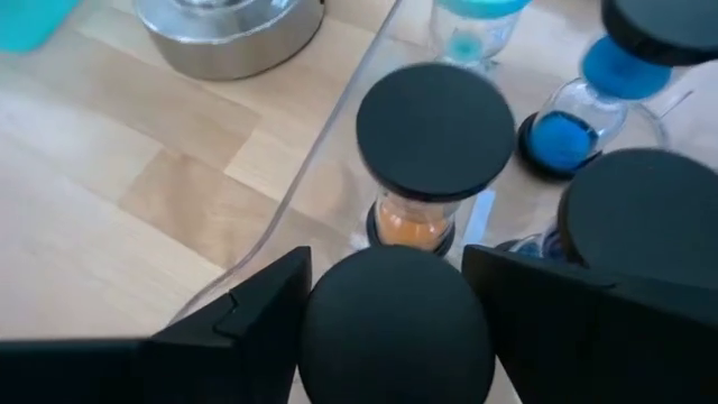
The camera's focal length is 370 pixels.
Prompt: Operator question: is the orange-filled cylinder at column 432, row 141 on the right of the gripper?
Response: Yep

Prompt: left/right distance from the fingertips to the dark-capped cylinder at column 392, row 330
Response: 0.3 centimetres left

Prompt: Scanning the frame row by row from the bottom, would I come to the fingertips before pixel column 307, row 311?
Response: Nope

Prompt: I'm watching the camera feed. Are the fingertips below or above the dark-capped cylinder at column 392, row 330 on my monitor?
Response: Above

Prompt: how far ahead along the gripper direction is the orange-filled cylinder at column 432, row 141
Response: 0.7 centimetres

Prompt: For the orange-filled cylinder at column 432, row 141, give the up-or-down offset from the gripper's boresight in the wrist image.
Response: 3.5 centimetres up

